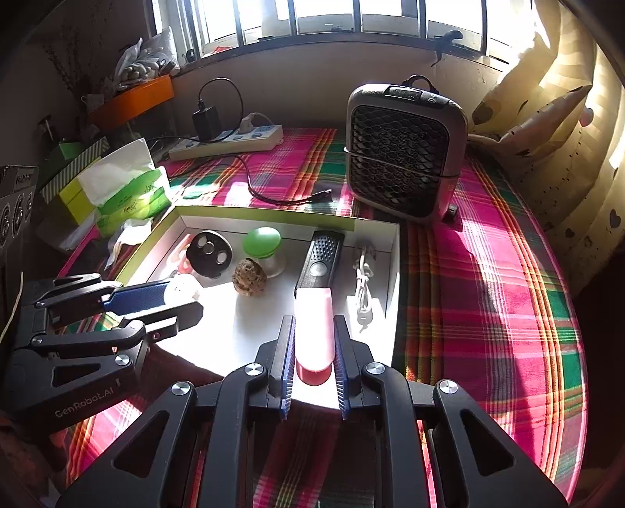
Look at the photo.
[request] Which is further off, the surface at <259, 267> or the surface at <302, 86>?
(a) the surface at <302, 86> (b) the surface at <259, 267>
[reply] a
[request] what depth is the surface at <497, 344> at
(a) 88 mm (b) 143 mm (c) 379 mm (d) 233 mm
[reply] b
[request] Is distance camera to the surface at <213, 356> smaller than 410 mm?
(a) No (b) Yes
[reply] b
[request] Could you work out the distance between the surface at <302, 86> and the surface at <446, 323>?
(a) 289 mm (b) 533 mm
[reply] b
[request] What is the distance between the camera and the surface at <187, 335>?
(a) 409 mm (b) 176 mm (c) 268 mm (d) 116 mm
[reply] b
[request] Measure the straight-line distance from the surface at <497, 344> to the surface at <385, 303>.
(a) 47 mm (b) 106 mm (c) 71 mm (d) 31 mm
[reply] b
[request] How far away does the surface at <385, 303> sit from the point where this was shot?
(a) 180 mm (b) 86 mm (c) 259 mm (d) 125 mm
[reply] a
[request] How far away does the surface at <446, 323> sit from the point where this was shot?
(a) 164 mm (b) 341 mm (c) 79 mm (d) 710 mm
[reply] a
